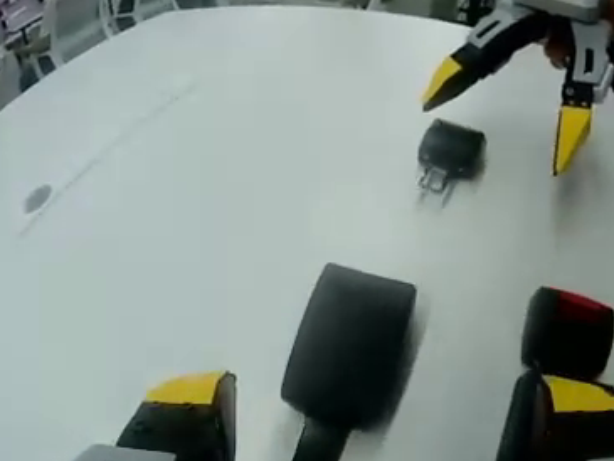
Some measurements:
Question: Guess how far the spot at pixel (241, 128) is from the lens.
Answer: approx. 34.3 cm

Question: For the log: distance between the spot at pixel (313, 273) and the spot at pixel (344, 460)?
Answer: approx. 11.2 cm

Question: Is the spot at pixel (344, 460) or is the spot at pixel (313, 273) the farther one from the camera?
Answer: the spot at pixel (313, 273)

